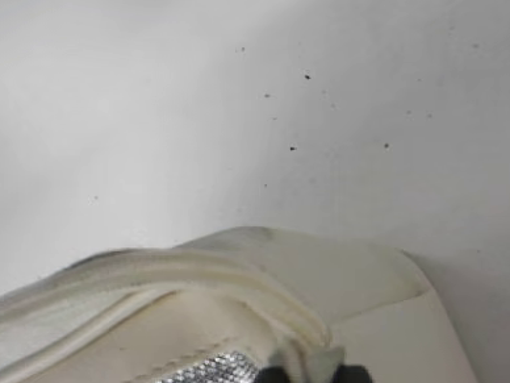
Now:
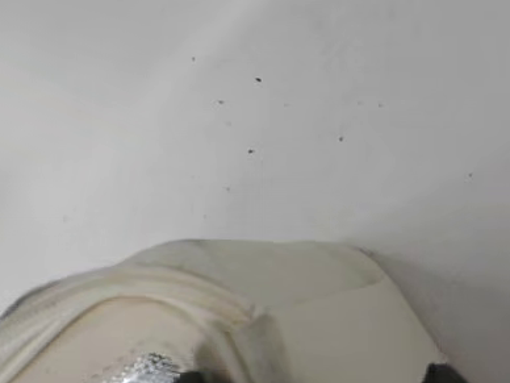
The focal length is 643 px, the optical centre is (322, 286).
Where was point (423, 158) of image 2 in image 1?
[469, 175]
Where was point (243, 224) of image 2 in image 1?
[276, 220]
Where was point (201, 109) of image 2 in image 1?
[245, 100]
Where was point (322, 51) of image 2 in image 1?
[377, 56]
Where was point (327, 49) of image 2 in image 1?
[383, 54]
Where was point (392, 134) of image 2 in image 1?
[439, 148]
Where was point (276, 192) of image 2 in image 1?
[313, 192]
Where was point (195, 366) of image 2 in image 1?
moved
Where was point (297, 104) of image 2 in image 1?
[345, 106]
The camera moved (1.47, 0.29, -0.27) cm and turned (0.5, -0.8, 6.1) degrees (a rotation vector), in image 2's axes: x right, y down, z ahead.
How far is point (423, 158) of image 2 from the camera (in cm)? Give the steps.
Match in image 1: (469, 175)
Lens distortion: small
Without the rotation = (469, 175) rotated by (-0.5, 0.8, -6.1) degrees = (466, 165)
Parallax in x = 466 - 423 = 43 px
Pixels from centre = 466 - 322 = 144 px
Depth = (focal length × move right - pixels from centre × move ahead) / parallax = (643 × 1.47 - 144 × (-0.27)) / 43 = (945.21 - (-38.88)) / 43 = 984.09 / 43 = 22.9 cm
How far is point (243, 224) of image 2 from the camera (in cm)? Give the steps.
Match in image 1: (276, 220)
Lens distortion: small
Without the rotation = (276, 220) rotated by (-0.5, 0.8, -6.1) degrees = (279, 230)
Parallax in x = 279 - 243 = 36 px
Pixels from centre = 279 - 322 = -43 px
Depth = (focal length × move right - pixels from centre × move ahead) / parallax = (643 × 1.47 - (-43) × (-0.27)) / 36 = (945.21 - 11.61) / 36 = 933.6 / 36 = 25.9 cm
